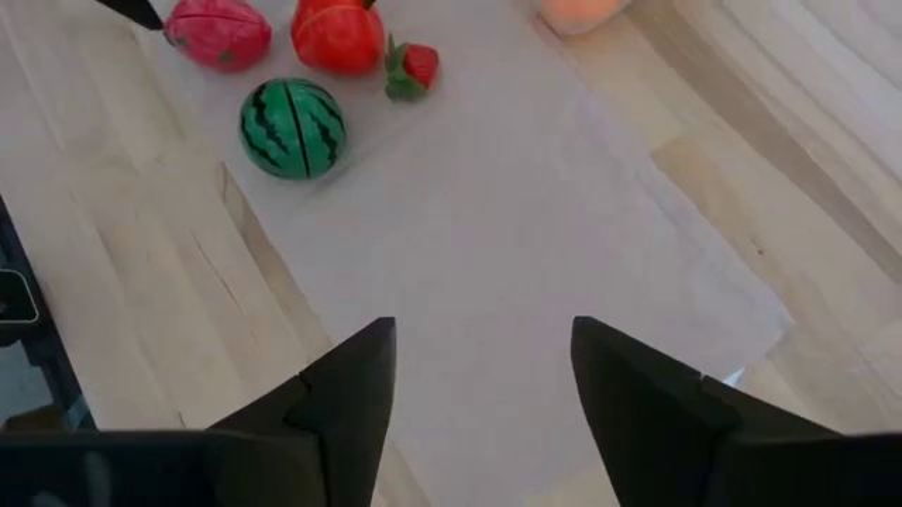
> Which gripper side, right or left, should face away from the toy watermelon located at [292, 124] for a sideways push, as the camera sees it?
right
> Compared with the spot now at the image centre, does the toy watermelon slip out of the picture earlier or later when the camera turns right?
earlier
